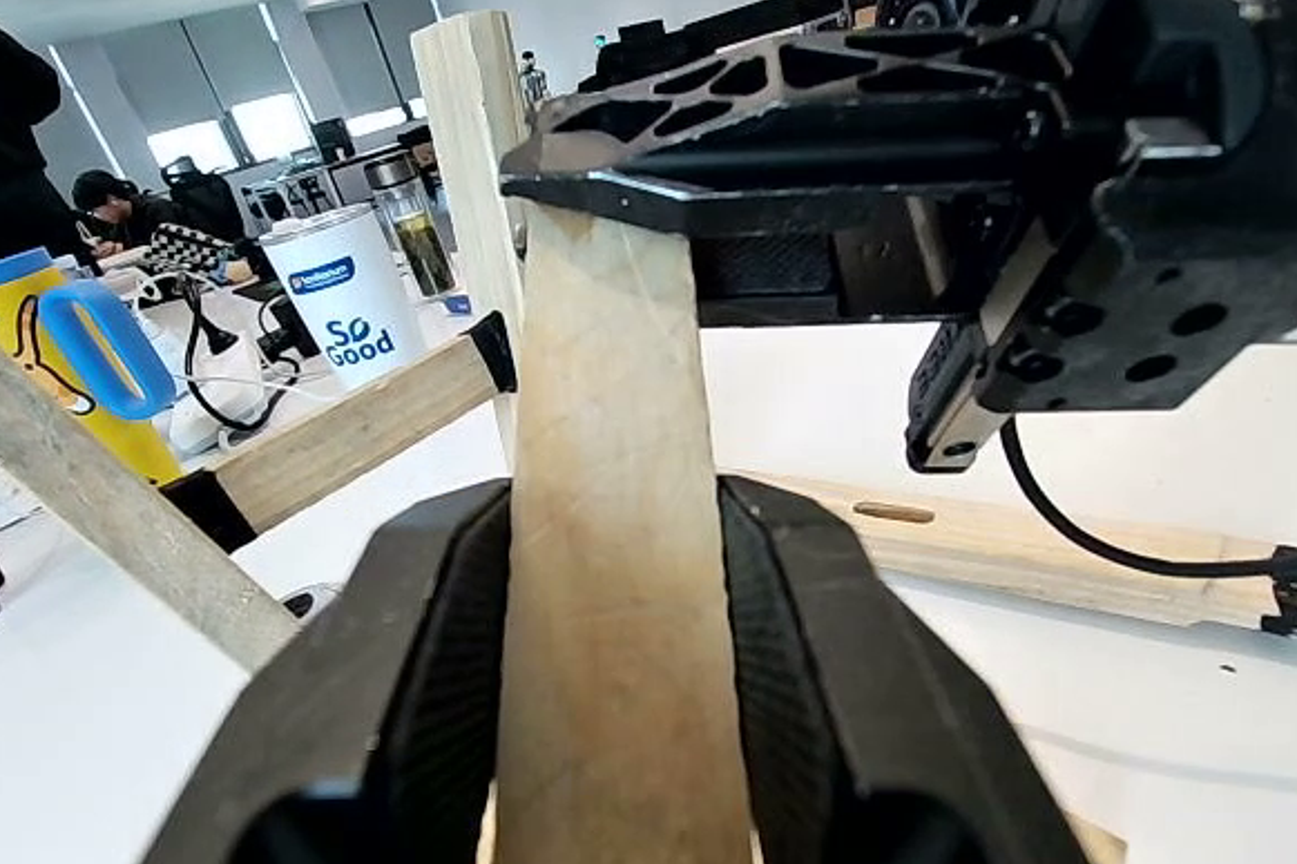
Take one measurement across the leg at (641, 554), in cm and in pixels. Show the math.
True size ~ 2.7 cm
Opposite edges: (511, 549), (723, 558)
Size in the image = sqrt((723 - 511)**2 + (558 - 549)**2) = 212 px
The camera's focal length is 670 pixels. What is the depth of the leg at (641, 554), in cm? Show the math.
Depth = focal length * true size / size in the image = 670 * 2.7 / 212 = 8.5 cm
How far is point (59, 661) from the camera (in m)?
0.40
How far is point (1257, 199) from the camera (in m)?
0.09
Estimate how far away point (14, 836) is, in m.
0.29
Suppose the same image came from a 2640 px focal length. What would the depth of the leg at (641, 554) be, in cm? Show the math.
Depth = focal length * true size / size in the image = 2640 * 2.7 / 212 = 33.6 cm
